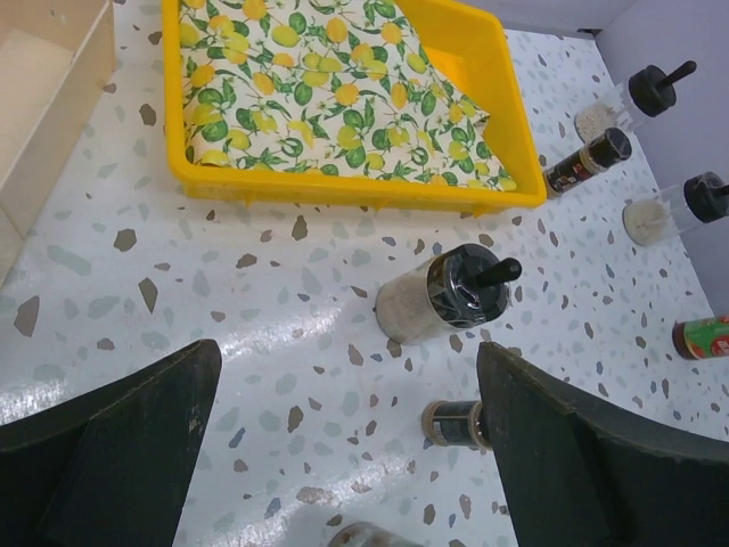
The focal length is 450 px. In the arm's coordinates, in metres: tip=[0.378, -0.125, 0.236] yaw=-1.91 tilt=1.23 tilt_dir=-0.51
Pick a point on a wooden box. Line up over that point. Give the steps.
Wooden box: pixel (57, 45)
Going straight down, the gripper lands at: (235, 399)
Offset right in the picture ≈ -0.166 m
Offset up in the picture ≈ 0.264 m
Picture right, in the arm's axes = (cos(yaw), sin(yaw)) = (cos(-1.91), sin(-1.91)) = (-0.333, -0.943)
Picture up, in the arm's axes = (-sin(yaw), cos(yaw)) = (0.943, -0.333)
Move = offset right · picture right + offset up · picture up = -0.166 · (-0.333, -0.943) + 0.264 · (0.943, -0.333) = (0.304, 0.069) m
Goal = tip + move = (0.378, -0.125) + (0.304, 0.069) = (0.682, -0.056) m
Length of the move = √(0.304² + 0.069²) = 0.312 m
Lined up before moving (within 0.02 m)? 0.312 ≥ 0.02, so no
